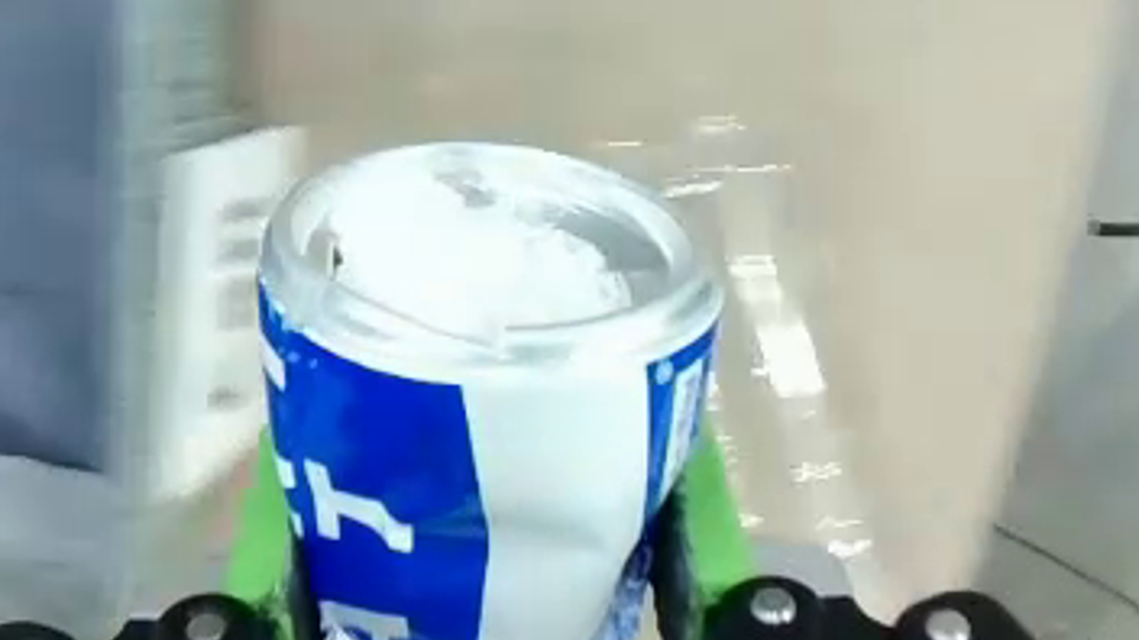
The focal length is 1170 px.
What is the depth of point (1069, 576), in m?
1.393
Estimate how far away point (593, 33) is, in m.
0.380
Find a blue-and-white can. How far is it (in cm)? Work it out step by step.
Position in the image: (490, 318)
Edges: (289, 499), (661, 499)
Size in the image = 661 - 289 = 372 px
Real size ~ 4.0 cm
Distance from the camera = focal length * real size / size in the image = 1170 * 4.0 / 372 = 12.6 cm
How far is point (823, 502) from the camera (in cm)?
41.6
